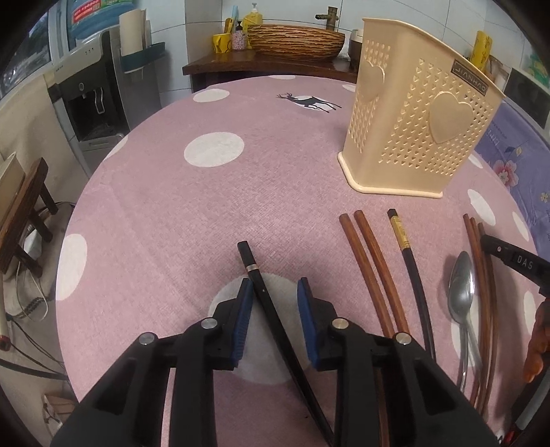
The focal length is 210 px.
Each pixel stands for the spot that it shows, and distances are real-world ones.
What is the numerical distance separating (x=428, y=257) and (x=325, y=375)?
0.428ft

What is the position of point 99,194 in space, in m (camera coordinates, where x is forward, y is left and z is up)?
(0.172, 0.197, 0.040)

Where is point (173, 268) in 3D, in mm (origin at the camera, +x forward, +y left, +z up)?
(134, 71, -26)

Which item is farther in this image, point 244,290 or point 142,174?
point 142,174

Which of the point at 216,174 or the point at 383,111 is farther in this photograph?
the point at 216,174

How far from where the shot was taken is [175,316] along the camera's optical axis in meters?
0.115

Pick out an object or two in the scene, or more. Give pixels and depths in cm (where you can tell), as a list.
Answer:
- water dispenser (93, 96)
- pink dotted tablecloth (213, 206): 16.7 cm
- metal spoon (462, 289)
- woven basket (296, 38)
- gold-banded black chopstick (406, 251): 14.6 cm
- cream perforated utensil holder (416, 124): 12.2 cm

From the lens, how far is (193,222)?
0.157 metres

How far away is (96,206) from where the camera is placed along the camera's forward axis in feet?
0.533

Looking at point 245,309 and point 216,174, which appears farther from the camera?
point 216,174

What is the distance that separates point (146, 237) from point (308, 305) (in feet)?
0.440

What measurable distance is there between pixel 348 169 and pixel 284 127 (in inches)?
4.18

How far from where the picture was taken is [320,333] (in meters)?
0.072

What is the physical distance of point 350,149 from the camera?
18.6cm

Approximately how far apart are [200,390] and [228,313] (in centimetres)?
4.3

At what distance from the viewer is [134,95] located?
52.4 centimetres

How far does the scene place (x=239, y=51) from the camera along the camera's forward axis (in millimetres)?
678

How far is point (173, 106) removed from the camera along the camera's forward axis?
0.295 m
